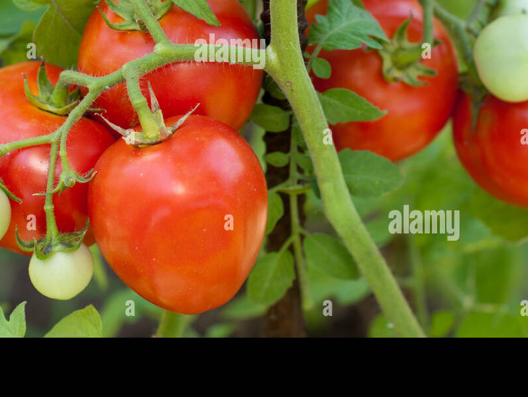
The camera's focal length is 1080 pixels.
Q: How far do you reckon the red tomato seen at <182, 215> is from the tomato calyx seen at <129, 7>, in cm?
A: 8.4 cm.
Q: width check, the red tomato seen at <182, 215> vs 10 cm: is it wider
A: No.
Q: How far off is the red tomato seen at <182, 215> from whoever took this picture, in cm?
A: 37.8 cm.
